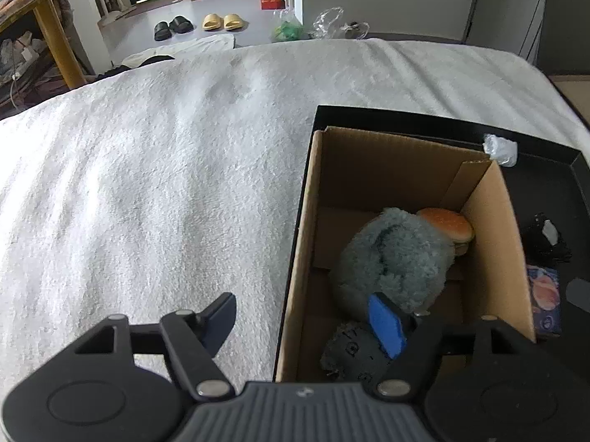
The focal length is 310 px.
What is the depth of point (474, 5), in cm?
112.9
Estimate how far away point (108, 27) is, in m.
1.877
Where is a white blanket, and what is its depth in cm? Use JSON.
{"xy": [142, 194], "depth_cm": 33.4}
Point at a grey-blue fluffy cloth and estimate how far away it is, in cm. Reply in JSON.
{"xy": [401, 256], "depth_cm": 20.1}
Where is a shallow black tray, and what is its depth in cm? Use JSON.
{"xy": [550, 179], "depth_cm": 32.2}
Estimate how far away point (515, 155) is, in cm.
31.4
